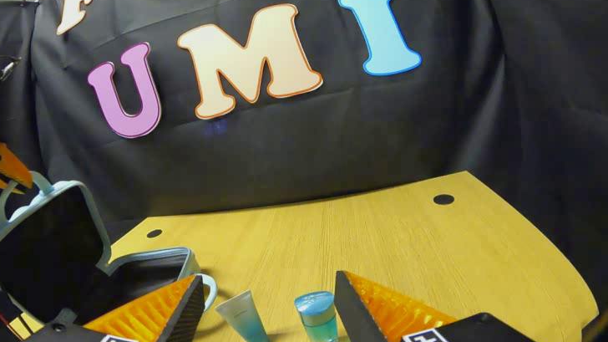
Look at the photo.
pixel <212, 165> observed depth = 31 inches
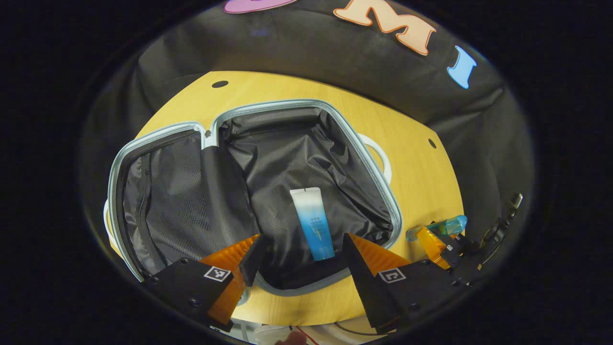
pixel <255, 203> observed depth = 8 inches
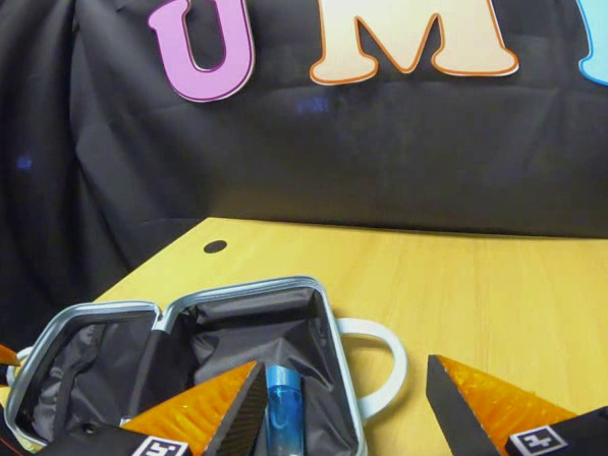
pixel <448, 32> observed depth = 17 inches
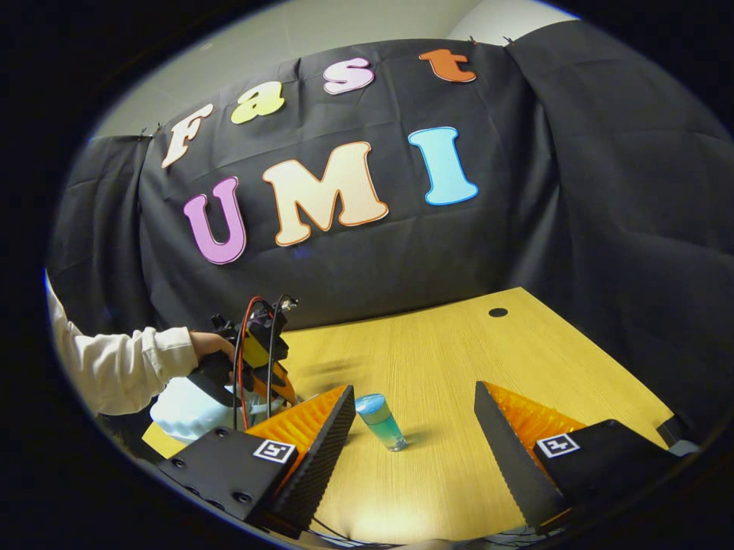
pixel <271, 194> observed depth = 30 inches
